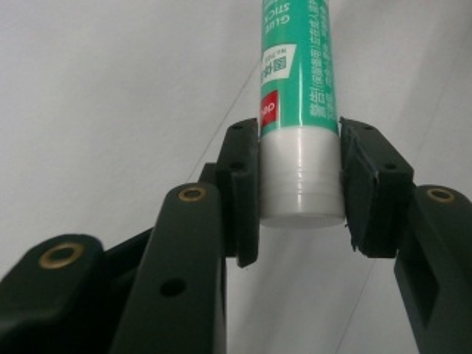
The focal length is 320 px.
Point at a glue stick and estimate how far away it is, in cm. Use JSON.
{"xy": [301, 204], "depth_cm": 7.7}
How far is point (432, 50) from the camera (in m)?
0.17
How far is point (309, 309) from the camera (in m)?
0.14
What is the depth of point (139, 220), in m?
0.14
